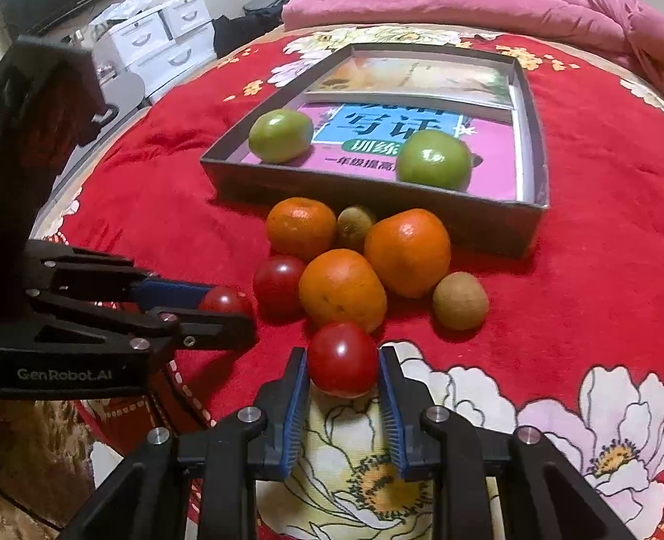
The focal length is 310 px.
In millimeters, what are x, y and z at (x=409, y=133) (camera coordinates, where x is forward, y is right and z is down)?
(220, 61, -109)

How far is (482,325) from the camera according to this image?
0.13 meters

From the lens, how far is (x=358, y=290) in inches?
4.96

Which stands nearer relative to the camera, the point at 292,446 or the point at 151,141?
the point at 292,446

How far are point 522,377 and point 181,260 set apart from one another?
0.686ft

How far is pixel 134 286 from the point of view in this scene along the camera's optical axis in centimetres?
13.8

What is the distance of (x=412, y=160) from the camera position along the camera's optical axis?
0.15 meters

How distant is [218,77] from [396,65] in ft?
1.07

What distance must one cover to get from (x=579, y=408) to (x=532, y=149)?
0.17 m

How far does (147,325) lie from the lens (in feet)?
0.32

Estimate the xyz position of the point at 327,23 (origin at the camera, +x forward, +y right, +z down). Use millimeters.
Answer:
(621, -21, -661)

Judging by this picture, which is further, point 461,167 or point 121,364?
point 461,167

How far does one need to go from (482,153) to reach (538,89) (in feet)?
0.57

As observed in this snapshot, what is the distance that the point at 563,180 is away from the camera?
15.9cm

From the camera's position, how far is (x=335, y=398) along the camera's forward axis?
125mm

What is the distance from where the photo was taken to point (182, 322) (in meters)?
0.12

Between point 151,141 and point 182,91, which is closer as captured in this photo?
point 151,141

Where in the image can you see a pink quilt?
[523, 4]
